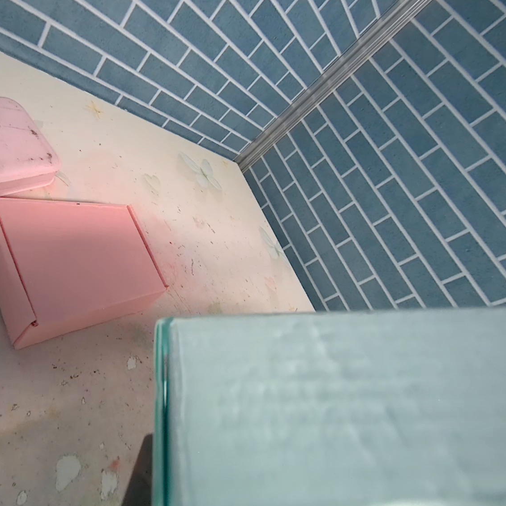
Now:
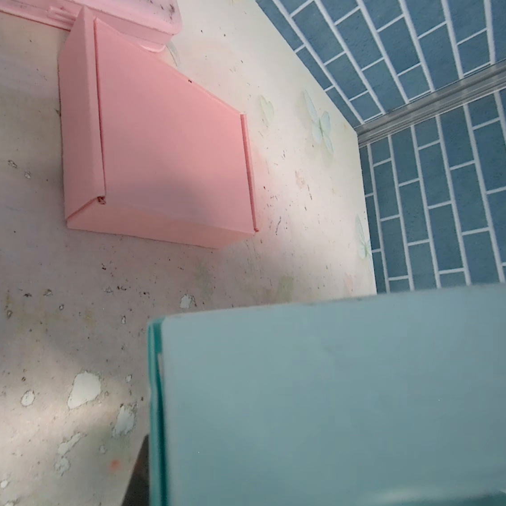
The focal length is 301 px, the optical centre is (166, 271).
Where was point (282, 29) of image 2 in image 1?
[147, 115]
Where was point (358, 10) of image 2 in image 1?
[196, 86]
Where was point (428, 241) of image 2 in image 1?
[319, 225]
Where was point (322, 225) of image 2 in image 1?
[231, 248]
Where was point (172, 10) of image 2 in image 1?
[50, 156]
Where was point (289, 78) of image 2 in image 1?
[165, 148]
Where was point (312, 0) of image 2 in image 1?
[160, 91]
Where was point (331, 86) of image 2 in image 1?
[202, 138]
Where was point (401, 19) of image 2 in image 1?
[229, 83]
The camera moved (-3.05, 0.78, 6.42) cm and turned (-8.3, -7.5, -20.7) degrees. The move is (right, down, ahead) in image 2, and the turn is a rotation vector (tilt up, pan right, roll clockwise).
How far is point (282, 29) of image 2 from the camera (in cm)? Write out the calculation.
Same point in image 1: (147, 115)
Lens distortion: small, but non-square pixels can throw off triangulation
Depth ≈ 49.8 cm
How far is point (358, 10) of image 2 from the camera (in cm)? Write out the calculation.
Same point in image 1: (196, 86)
Lens distortion: small, but non-square pixels can throw off triangulation
Depth ≈ 46.7 cm
